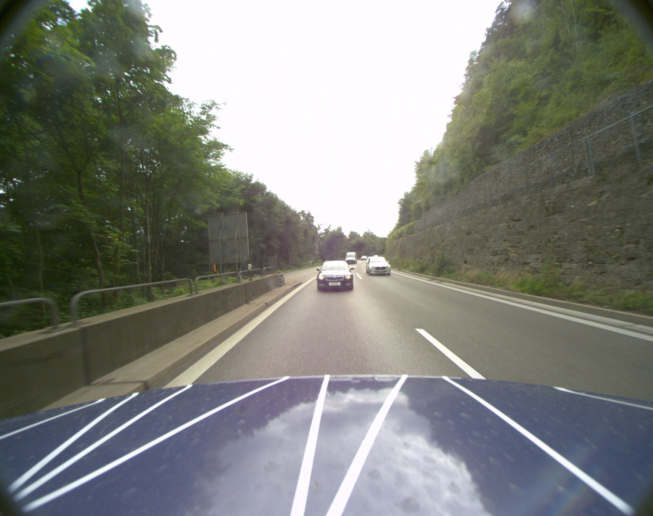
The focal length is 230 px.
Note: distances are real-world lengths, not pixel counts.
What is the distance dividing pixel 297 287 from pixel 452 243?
10.6 meters

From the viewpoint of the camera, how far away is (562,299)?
6780 mm

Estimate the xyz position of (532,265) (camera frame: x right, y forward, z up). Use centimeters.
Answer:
(768, 861, -17)

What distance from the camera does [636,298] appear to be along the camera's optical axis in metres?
5.47

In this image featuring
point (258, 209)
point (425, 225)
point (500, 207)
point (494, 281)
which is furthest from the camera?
point (258, 209)

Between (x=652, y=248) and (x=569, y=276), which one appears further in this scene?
(x=569, y=276)

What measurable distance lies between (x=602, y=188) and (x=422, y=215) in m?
22.4

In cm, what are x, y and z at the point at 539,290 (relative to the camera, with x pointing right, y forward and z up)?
(684, 740, -97)

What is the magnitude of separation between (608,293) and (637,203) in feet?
7.86

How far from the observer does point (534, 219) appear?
899 centimetres

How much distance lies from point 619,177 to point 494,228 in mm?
4810

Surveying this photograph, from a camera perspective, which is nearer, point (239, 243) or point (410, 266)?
point (239, 243)

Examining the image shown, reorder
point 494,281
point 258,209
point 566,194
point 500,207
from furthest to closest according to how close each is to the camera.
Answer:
point 258,209
point 500,207
point 494,281
point 566,194

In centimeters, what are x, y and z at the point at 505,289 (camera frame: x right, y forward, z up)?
(680, 877, -112)

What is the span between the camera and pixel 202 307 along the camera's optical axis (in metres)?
5.23

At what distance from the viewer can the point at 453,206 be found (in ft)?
59.8

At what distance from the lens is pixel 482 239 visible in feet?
39.6

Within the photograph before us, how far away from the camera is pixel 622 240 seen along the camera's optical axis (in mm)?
6153

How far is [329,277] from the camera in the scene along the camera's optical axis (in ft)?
39.9

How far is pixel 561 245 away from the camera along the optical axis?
25.3ft

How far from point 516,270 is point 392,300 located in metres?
5.36

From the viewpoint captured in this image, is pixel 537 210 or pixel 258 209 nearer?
pixel 537 210

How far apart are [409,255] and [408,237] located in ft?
11.0
